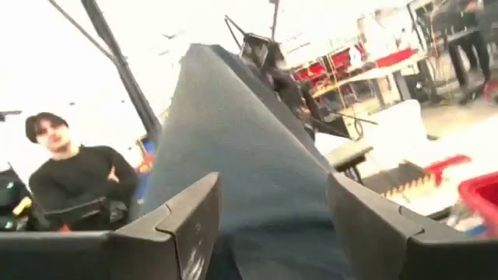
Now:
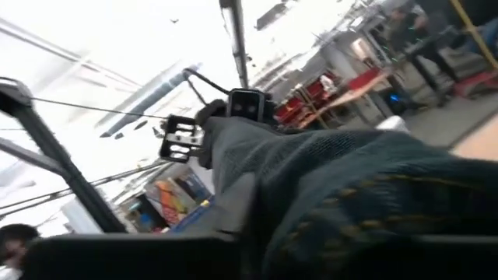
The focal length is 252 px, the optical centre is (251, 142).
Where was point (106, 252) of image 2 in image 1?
on the gripper
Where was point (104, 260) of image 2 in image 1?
on the gripper
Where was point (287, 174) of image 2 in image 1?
on the gripper
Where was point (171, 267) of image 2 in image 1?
on the gripper
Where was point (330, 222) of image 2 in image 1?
on the gripper
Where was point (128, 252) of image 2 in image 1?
on the gripper
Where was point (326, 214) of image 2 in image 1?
on the gripper
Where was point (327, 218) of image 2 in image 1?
on the gripper
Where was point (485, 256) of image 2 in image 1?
on the gripper
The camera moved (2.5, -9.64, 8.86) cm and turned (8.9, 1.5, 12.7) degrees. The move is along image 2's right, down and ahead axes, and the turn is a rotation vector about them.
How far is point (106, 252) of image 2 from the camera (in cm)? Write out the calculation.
In image 1: it moves with the camera, so can't triangulate
Estimated depth: about 3.5 cm
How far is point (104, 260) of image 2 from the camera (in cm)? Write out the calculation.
In image 1: it moves with the camera, so can't triangulate
Estimated depth: about 3.5 cm
